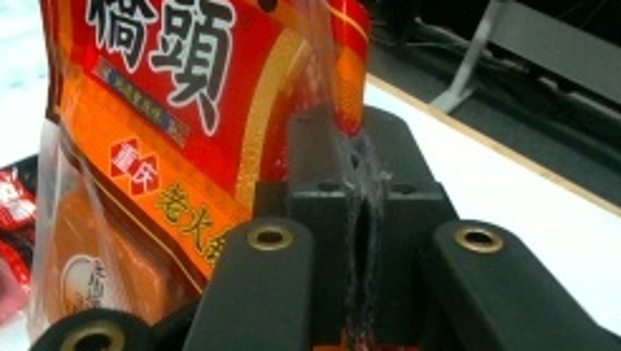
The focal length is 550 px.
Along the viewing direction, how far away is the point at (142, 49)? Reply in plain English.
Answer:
From the lens, the point at (142, 49) is about 13.0cm away.
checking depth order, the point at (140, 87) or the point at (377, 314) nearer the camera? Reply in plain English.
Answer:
Depth-wise, of the point at (140, 87) and the point at (377, 314), the nearer is the point at (377, 314).
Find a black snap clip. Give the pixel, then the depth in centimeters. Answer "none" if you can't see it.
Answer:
none
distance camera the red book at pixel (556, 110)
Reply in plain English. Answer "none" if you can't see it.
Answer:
none
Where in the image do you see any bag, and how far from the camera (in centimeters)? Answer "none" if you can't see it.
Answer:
(170, 102), 13.0cm
